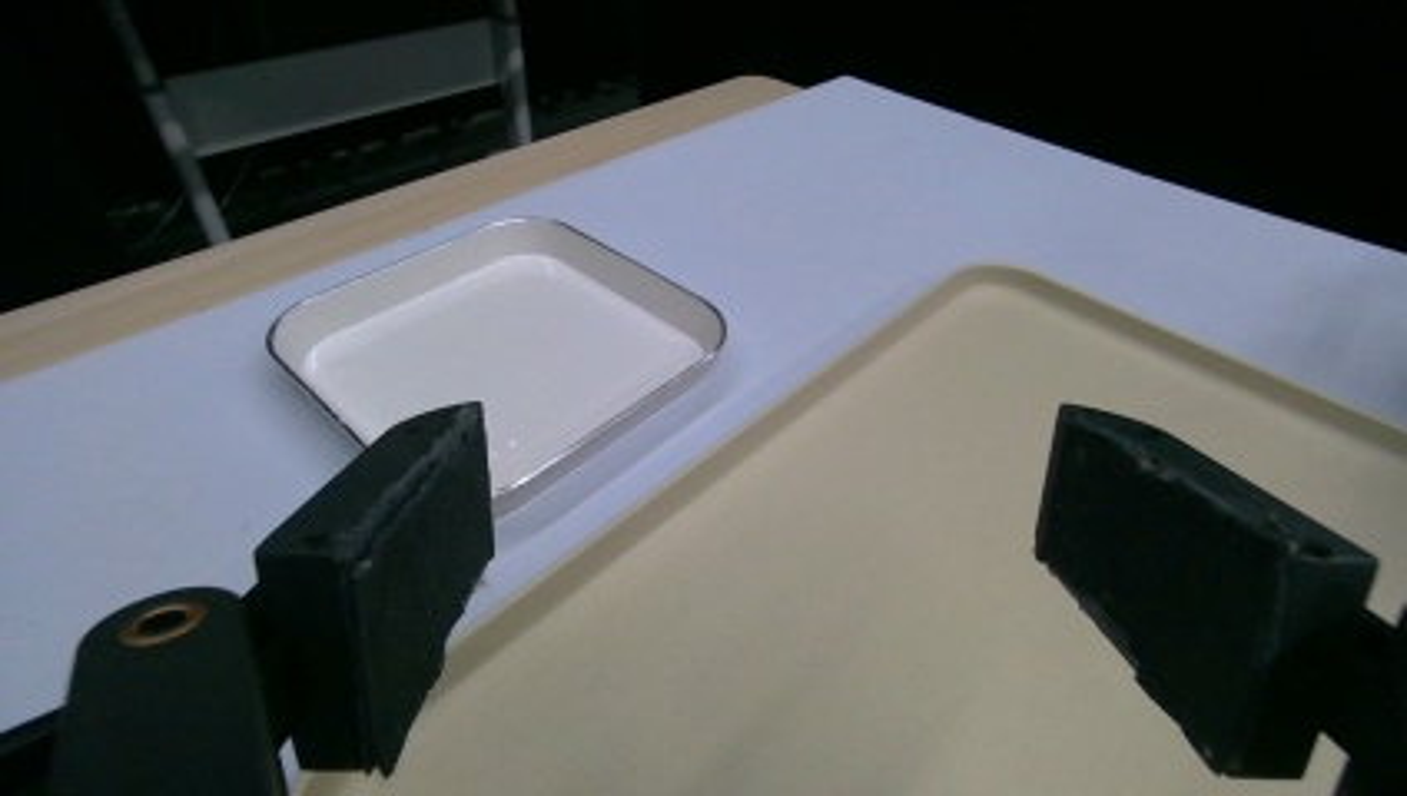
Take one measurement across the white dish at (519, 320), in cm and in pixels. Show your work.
Real size ≈ 14.7 cm
Opposite edges: (359, 439), (617, 253)
Size in pixels = √((617 - 359)² + (439 - 253)²) = 318 px
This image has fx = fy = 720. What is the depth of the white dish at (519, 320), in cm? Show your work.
Depth = focal length × real size / size in pixels = 720 × 14.7 / 318 = 33.3 cm
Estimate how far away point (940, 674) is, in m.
0.218
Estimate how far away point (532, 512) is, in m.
0.259
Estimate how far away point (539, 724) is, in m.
0.200
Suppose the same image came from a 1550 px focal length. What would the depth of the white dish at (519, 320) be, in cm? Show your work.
Depth = focal length × real size / size in pixels = 1550 × 14.7 / 318 = 71.7 cm
